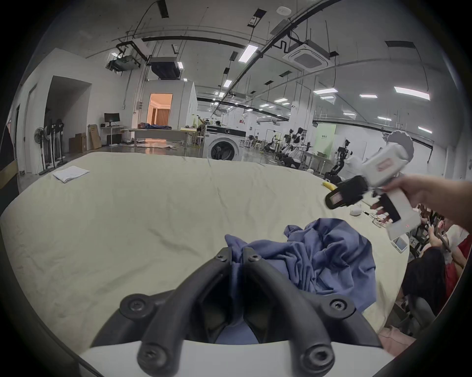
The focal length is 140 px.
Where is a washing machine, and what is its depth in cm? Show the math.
Pixel: (223, 141)
Edge pixels: (204, 141), (244, 146)
Size in the image = √((244 - 204)² + (146 - 141)²) = 40 px
Actual size ≈ 57.9 cm
Distance = focal length × actual size / size in the image = 140 × 57.9 / 40 = 202.7 cm
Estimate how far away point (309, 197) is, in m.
0.604
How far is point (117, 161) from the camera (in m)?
0.583
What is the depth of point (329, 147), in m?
4.452
